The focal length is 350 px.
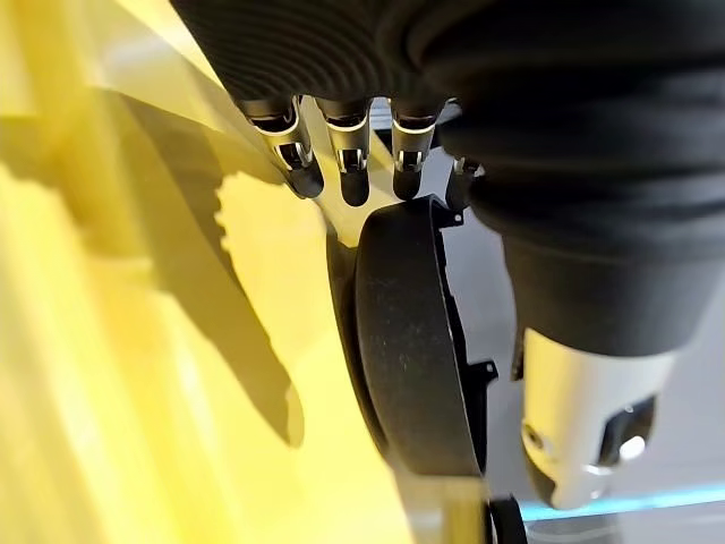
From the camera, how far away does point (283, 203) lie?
18.7 cm

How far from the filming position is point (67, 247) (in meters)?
0.088

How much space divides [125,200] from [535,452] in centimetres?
13.3

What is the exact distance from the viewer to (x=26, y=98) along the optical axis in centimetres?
8.6

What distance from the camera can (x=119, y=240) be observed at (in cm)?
10.0

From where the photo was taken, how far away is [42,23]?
0.303 ft

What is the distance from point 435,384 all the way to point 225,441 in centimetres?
12.3

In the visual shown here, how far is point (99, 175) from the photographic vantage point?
0.098m

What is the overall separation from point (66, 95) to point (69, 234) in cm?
3.9

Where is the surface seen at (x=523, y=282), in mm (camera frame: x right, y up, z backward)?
(29, 2, -66)

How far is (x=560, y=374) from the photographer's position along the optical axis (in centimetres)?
7.2

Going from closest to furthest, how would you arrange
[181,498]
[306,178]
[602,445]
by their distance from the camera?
[602,445]
[181,498]
[306,178]

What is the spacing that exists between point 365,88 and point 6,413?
10.3 cm

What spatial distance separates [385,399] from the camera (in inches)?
8.57

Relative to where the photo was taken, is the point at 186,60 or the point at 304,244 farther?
the point at 304,244

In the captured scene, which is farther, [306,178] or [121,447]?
[306,178]

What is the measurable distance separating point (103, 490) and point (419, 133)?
0.164m

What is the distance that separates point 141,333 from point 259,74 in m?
0.076

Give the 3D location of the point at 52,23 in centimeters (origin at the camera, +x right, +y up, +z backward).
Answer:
(-8.7, 7.3, -9.5)

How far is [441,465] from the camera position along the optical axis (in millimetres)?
233

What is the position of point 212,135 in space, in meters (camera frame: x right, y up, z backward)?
(-0.065, 0.064, -0.146)

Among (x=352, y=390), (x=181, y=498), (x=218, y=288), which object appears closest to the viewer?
(x=181, y=498)
